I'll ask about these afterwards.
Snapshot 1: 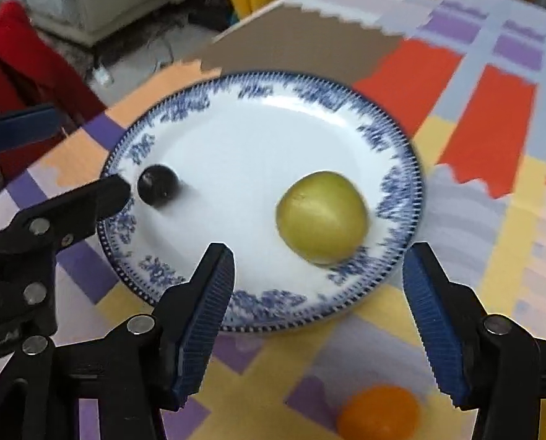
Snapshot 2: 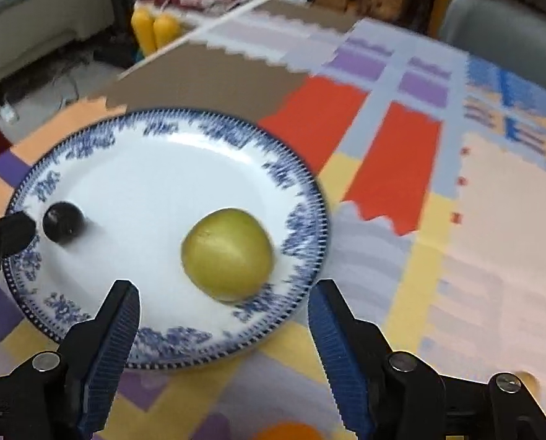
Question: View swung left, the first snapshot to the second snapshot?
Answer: no

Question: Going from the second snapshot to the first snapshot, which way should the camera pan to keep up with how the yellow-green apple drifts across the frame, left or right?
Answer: right

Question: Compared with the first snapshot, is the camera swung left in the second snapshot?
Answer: no

